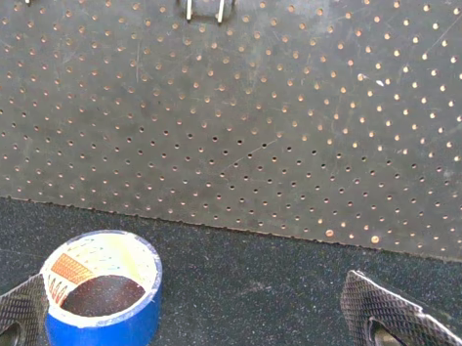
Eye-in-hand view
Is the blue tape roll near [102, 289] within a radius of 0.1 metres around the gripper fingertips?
No

